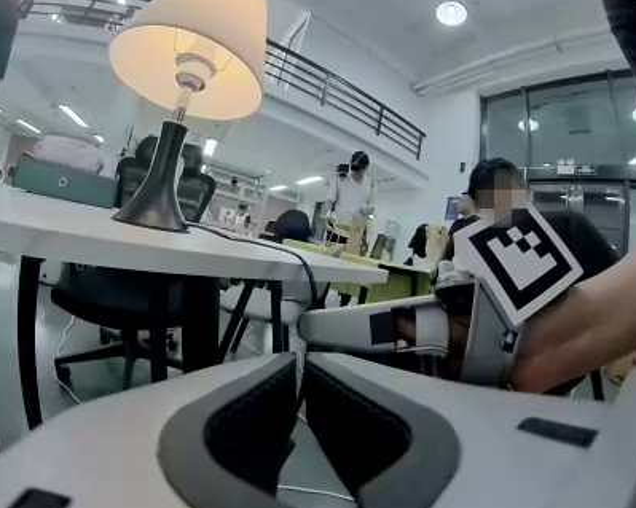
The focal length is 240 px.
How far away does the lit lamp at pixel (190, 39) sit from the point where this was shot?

0.21 m

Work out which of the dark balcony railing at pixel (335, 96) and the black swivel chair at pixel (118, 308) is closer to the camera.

The black swivel chair

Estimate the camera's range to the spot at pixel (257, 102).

0.30 m

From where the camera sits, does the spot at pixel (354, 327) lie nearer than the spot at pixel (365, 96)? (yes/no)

Yes

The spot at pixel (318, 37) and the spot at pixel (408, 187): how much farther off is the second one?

1.54 m

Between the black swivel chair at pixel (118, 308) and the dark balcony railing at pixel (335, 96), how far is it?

4.17 m

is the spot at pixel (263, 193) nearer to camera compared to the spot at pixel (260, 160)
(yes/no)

Yes

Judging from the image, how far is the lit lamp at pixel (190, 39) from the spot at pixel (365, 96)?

4.55 m

